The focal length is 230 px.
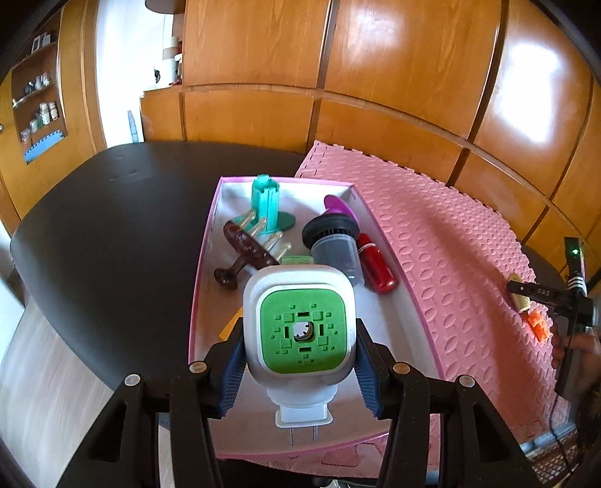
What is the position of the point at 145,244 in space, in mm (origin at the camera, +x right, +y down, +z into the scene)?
(-214, -25, 269)

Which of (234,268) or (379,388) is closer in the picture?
(379,388)

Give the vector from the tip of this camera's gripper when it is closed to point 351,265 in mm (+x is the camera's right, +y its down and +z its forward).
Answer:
(45, -32, 63)

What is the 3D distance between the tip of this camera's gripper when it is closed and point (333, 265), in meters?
0.08

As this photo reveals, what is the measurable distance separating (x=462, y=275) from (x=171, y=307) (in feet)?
1.24

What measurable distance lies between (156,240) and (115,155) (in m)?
0.53

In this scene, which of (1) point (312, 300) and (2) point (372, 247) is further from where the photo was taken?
(2) point (372, 247)

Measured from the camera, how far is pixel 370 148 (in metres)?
0.49

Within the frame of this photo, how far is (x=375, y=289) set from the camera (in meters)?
0.22

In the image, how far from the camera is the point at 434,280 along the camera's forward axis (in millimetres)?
258

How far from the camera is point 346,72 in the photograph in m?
0.37

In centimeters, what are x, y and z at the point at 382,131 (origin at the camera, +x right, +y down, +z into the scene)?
(19.3, -30.4, 45.0)

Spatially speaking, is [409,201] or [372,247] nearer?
[372,247]

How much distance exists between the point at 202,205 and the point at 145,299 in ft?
0.59

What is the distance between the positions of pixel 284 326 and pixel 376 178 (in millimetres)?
401

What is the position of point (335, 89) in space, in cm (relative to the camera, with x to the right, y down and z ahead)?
(8.1, -38.3, 40.5)

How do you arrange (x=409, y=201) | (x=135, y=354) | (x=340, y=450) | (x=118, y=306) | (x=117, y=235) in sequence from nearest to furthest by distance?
(x=340, y=450)
(x=135, y=354)
(x=118, y=306)
(x=117, y=235)
(x=409, y=201)

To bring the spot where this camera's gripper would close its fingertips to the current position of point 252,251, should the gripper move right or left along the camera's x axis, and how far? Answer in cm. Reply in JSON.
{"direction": "left", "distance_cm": 3.5}

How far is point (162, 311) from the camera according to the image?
209 mm

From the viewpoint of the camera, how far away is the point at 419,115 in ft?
1.28

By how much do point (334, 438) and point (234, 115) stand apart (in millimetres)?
652

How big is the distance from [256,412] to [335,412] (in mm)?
58

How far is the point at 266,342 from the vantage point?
0.292 feet

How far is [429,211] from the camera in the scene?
1.207 feet

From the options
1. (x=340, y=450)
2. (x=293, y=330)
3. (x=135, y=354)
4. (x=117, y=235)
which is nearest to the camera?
(x=293, y=330)

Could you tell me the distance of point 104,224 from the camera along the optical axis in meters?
0.29

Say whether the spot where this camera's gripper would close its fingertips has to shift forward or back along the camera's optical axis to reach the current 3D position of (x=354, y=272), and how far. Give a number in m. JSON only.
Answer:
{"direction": "forward", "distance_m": 0.062}
